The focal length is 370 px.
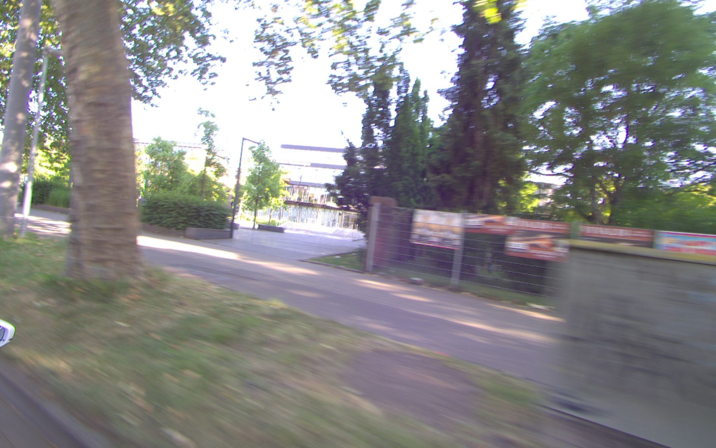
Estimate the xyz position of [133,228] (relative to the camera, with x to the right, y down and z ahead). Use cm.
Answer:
(-291, -7, 474)

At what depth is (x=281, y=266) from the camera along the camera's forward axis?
32.9ft

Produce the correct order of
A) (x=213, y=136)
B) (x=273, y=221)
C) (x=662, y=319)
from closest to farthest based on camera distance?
(x=662, y=319) < (x=213, y=136) < (x=273, y=221)

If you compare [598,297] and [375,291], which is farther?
[375,291]

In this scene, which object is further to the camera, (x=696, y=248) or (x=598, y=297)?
(x=696, y=248)

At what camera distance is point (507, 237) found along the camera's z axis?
1031 cm

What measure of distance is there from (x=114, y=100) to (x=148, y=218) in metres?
13.0

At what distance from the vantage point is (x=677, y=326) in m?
2.28

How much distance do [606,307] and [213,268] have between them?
25.0ft

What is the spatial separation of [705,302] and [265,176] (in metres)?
30.9

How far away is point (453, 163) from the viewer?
13957 mm

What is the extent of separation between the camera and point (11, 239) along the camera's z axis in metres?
8.79

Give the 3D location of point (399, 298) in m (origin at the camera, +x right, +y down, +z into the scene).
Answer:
(0.83, 1.27, 7.52)

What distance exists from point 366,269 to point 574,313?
828 centimetres

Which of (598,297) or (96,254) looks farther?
(96,254)

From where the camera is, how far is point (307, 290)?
7.05 metres

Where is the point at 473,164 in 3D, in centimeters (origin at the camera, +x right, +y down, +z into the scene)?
(392, -232, 1272)

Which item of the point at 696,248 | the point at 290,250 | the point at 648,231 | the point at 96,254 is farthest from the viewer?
the point at 290,250

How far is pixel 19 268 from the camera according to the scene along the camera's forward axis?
600 cm

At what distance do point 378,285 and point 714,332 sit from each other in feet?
22.8

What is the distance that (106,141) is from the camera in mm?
4458

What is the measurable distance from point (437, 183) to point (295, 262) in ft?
19.3

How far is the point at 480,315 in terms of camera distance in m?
6.68
